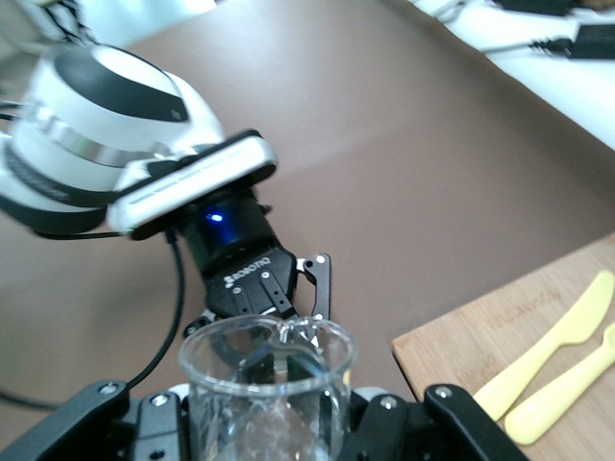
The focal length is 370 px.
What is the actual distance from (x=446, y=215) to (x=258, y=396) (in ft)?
1.197

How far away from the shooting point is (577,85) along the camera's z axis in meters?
0.488

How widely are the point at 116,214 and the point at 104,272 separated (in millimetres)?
307

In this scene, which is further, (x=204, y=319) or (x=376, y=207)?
(x=376, y=207)

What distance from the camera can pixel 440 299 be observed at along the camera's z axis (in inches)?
14.41

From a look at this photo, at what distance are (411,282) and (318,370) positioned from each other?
0.898 ft

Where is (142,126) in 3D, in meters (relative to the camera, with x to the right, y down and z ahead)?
(-0.139, -0.088, 0.307)

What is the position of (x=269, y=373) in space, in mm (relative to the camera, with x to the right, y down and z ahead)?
(-15, 52, 137)

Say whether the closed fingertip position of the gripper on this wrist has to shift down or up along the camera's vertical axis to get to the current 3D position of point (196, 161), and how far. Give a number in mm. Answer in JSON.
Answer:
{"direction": "up", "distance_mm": 110}

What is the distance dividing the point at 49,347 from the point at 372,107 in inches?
21.72

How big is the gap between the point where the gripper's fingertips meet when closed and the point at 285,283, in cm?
13.2

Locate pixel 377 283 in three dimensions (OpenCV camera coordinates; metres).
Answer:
(0.071, 0.054, 0.394)

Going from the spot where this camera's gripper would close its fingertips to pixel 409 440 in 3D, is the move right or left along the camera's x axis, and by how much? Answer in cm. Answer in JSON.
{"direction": "right", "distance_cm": 3.7}

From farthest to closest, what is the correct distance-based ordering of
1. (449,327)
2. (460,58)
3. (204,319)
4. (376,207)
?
(460,58), (376,207), (449,327), (204,319)

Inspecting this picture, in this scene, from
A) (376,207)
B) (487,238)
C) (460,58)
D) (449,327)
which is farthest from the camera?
(460,58)

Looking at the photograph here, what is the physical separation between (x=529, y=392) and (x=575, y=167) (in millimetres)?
267

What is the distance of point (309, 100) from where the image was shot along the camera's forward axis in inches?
24.56

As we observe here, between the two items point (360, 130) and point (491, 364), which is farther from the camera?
point (360, 130)

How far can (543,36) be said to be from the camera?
1.843ft

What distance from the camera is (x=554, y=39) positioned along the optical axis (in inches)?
21.42

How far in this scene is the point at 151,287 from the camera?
0.476m

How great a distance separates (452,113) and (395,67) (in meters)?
0.158

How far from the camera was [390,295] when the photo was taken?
38.2cm

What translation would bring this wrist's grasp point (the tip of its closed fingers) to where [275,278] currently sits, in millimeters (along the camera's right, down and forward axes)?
(-17, -23, 133)

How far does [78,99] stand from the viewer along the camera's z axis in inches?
10.88

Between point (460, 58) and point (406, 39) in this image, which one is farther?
point (406, 39)

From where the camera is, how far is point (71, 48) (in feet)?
0.948
